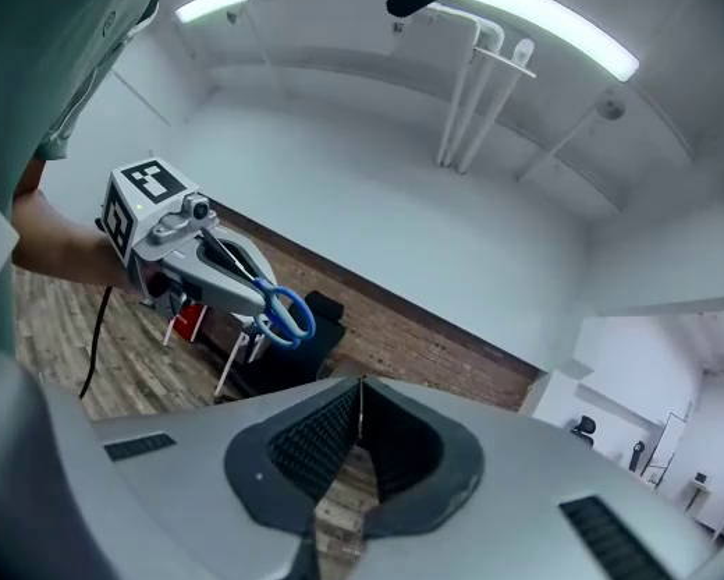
[request] Please tell me the depth of the surface at x=352, y=307 as seen from the camera. Measure in feet.
[reply] 6.0 feet.
[request] quick q: the surface at x=526, y=346 farther from cam than the surface at x=252, y=152? Write 1 for yes and 0 for no.
[reply] 0
[request] What is the depth value of the surface at x=334, y=318 in feet?
[reply] 5.6 feet.
[request] Quick one: depth of the surface at x=410, y=293 in feet?
[reply] 5.4 feet.
